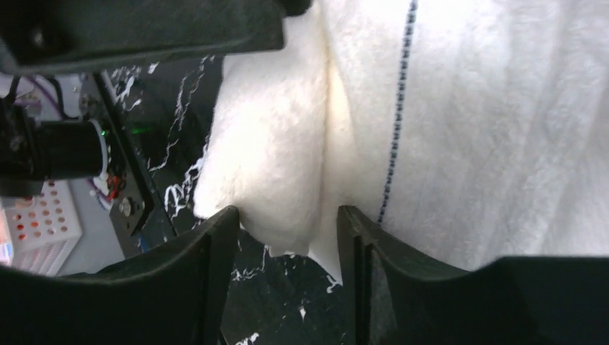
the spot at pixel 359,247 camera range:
10 cm
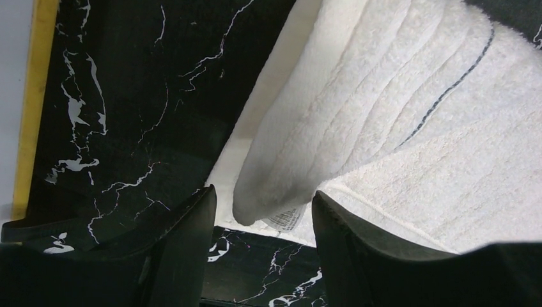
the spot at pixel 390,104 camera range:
14 cm
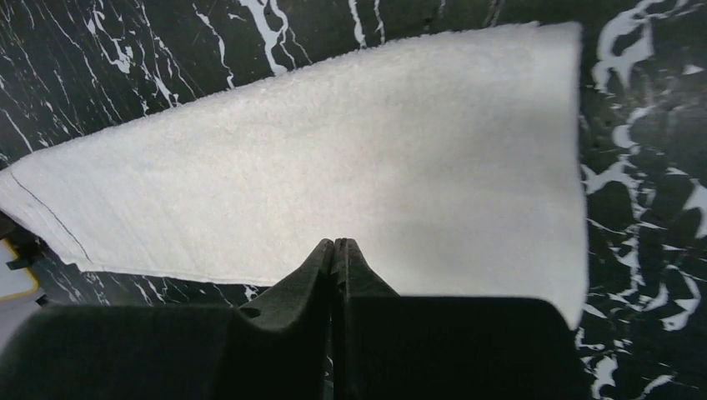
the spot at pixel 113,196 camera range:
33 cm
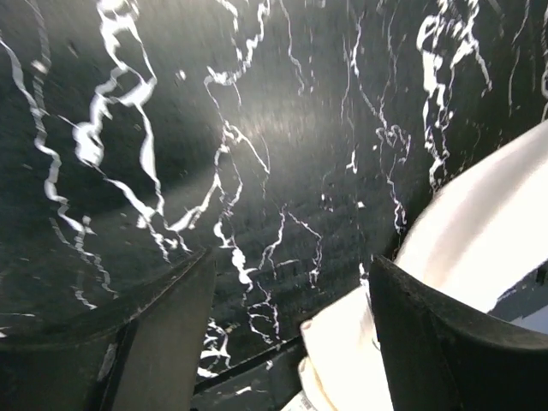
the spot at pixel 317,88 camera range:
22 cm
